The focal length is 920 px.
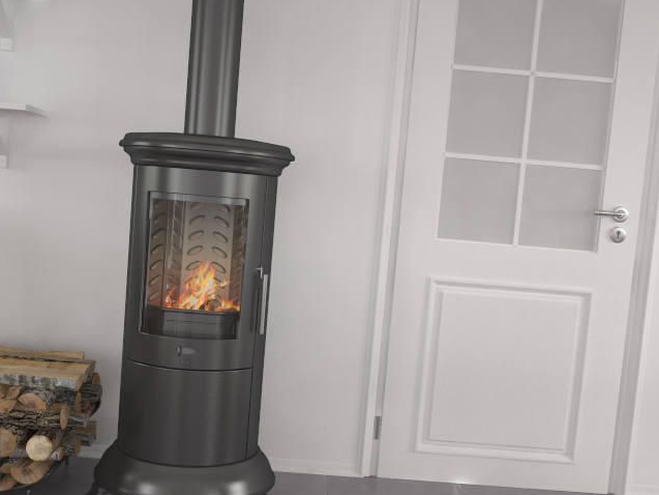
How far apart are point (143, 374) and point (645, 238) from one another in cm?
188

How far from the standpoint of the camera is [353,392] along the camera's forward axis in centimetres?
339

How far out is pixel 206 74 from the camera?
287 centimetres

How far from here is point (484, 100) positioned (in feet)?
11.0

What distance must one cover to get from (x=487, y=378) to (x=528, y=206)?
0.65 metres

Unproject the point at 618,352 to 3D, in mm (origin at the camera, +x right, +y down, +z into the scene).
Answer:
(1078, 393, 3410)

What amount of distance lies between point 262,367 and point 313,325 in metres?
0.45

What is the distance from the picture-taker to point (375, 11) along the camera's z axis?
331 centimetres

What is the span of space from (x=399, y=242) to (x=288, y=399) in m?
0.71

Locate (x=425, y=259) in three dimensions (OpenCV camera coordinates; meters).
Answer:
(0.35, 0.04, 3.37)

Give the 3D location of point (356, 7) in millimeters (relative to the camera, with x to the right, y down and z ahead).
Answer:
(96, -853, 3309)

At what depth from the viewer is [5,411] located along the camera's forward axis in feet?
8.87

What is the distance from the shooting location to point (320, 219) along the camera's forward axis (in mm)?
3350

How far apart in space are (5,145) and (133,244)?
79 centimetres

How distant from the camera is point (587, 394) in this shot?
11.2 ft

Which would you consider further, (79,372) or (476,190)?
(476,190)

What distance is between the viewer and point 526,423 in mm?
3415

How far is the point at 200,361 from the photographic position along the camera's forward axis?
9.09 feet

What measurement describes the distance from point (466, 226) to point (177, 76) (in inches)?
46.4

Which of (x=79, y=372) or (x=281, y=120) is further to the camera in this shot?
(x=281, y=120)

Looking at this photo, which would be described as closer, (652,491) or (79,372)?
(79,372)
